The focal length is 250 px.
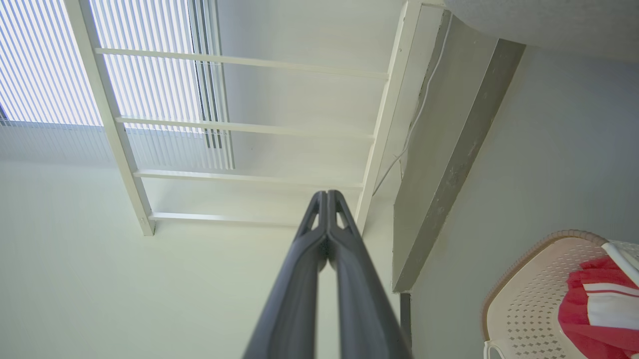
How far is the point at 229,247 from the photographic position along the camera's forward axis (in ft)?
3.21

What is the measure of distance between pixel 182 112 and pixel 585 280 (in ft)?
3.54

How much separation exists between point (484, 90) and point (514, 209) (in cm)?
28.8

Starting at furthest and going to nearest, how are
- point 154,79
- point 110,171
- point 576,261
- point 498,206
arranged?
point 110,171, point 154,79, point 498,206, point 576,261

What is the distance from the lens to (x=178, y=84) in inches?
30.97

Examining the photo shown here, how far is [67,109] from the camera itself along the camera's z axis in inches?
38.37

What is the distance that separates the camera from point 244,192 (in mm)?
1029

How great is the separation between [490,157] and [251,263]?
0.89m

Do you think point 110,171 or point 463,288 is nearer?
point 463,288

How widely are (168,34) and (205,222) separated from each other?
677mm

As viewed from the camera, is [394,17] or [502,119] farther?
[394,17]

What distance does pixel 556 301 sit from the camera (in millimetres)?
388

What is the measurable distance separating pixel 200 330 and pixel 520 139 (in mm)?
1165

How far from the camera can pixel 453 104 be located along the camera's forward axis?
2.209ft

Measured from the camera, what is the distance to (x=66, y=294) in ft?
2.89

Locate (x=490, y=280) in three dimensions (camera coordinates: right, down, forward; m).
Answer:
(0.428, 0.254, 0.594)

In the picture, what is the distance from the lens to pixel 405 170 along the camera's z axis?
0.97 metres

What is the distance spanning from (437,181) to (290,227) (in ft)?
1.93

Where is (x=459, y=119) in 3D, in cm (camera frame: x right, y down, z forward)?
(37.7, -16.0, 64.7)

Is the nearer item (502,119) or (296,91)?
(502,119)

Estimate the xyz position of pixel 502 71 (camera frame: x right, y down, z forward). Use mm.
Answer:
(426, -252, 550)

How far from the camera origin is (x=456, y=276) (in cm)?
73.0

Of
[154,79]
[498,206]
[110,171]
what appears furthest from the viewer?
[110,171]
